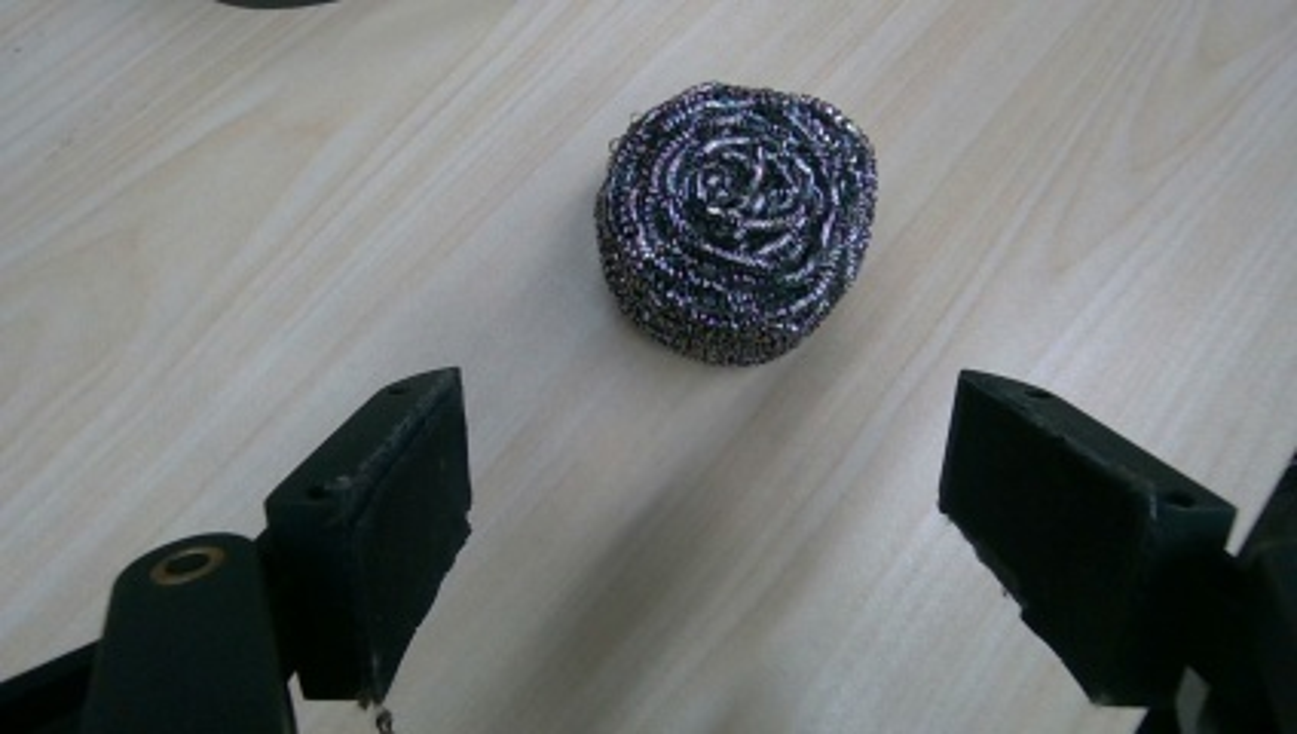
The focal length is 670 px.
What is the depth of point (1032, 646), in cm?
14.7
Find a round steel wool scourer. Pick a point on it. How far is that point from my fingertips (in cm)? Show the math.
Where the fingertips would meet: pixel (705, 411), depth ≈ 11.4 cm
Round steel wool scourer: pixel (741, 188), depth ≈ 12.8 cm
Forward = object depth − fingertip depth = 12.8 − 11.4 = 1.4 cm
Right of the fingertips ≈ 0.8 cm
Down from the fingertips ≈ -4.2 cm
Distance = √(forward² + right² + down²) = √(1.4² + 0.8² + (-4.2)²) = 4.5 cm
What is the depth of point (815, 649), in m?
0.146
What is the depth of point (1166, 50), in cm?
18.9
